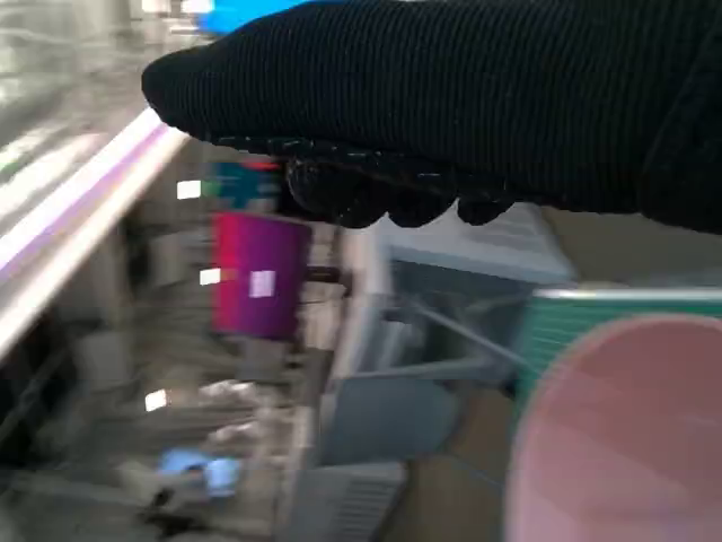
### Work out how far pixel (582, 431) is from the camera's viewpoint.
8.1 in.

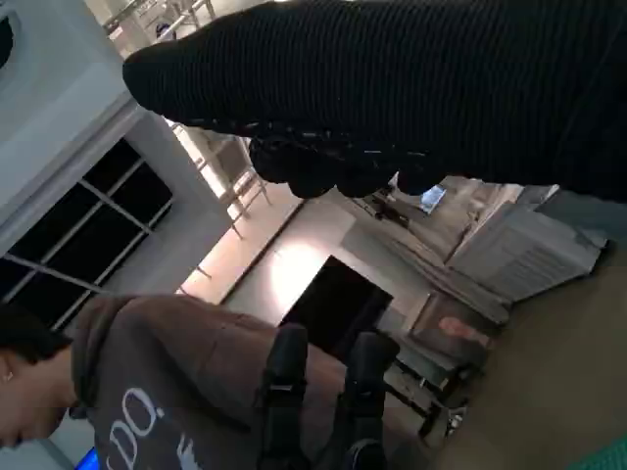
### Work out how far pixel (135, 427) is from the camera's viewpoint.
14.5 in.

